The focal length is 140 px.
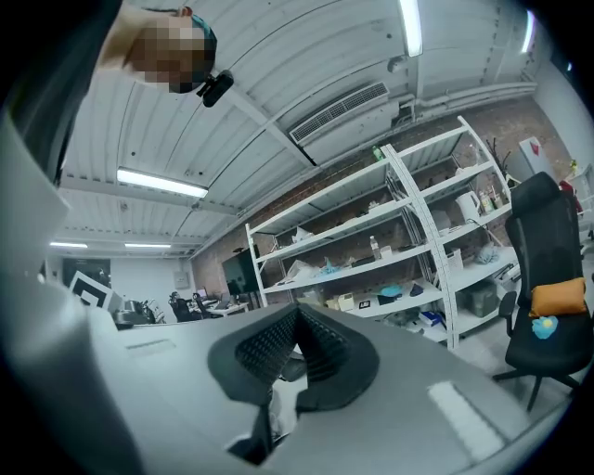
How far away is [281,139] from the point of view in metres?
1.480

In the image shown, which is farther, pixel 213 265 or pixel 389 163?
pixel 213 265

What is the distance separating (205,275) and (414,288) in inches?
201.99

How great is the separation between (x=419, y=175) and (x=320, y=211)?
136.6 centimetres

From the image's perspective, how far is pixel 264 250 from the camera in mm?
2556

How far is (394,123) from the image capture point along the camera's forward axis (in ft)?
4.443

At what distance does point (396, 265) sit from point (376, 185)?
1.008 m

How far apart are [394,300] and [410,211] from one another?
98.9 centimetres

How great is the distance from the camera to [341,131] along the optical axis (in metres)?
1.385

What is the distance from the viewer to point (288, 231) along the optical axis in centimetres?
228.7

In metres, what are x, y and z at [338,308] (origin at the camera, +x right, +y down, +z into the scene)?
(0.401, 0.755, 1.311)

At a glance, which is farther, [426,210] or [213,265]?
[213,265]

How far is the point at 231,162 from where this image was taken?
177.6 cm

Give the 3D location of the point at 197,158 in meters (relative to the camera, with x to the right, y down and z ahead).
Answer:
(-1.339, -1.012, 1.461)

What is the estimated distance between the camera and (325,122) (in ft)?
4.233

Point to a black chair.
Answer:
[548,279]

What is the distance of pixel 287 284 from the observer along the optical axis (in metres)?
1.589

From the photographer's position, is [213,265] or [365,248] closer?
[365,248]
